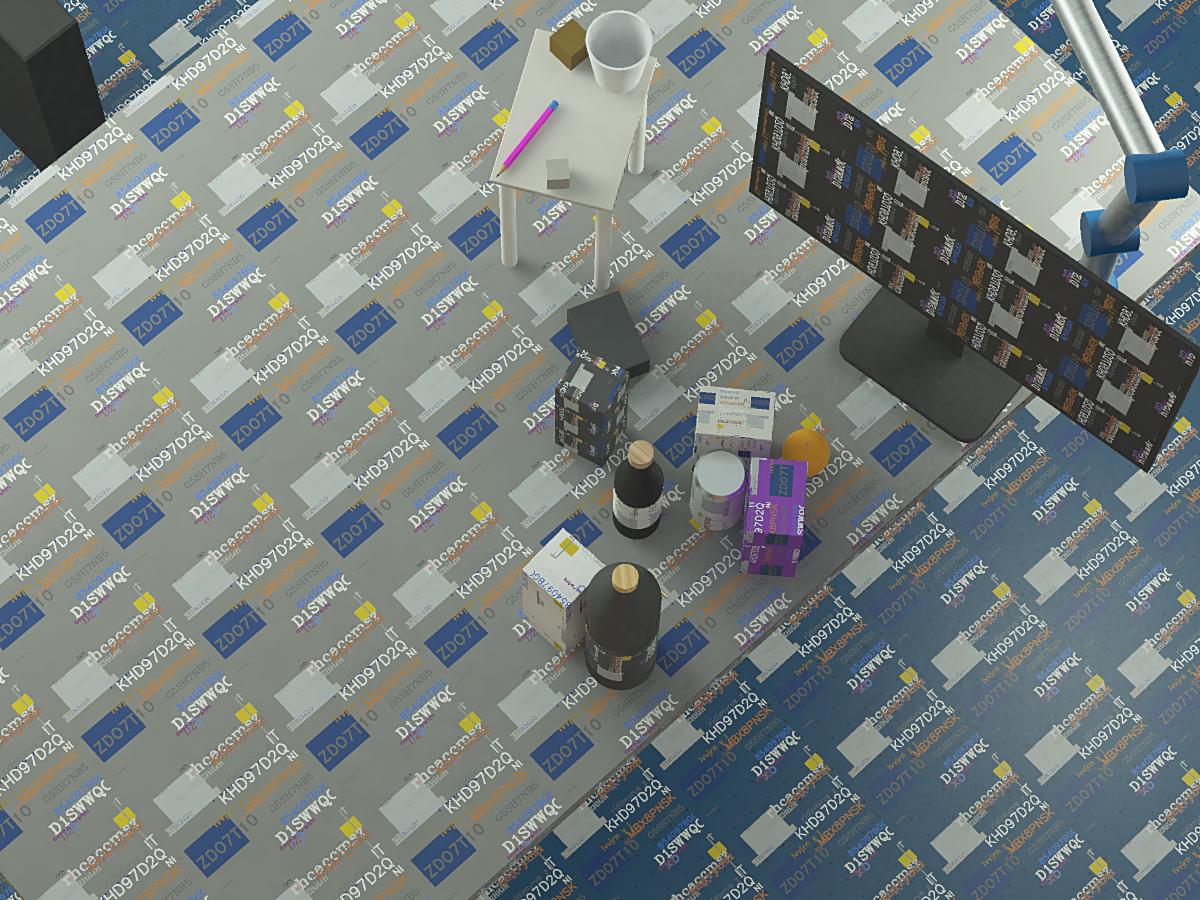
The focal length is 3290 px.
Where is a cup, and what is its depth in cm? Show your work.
Pixel: (618, 49)
Edges: (610, 11), (632, 88)
Span in pixels = √((632 - 610)² + (88 - 11)²) = 80 px
Physical span ≈ 9.6 cm
Depth = focal length × physical span / span in pixels = 3290 × 9.6 / 80 = 394.8 cm
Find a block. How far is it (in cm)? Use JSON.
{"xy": [557, 174], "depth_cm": 393.2}
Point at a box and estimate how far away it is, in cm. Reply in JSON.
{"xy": [591, 407], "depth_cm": 395.3}
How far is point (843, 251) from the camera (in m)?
4.12
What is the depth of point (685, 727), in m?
4.96
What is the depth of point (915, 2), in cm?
436.1
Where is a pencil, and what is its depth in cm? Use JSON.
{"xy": [528, 136], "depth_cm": 397.0}
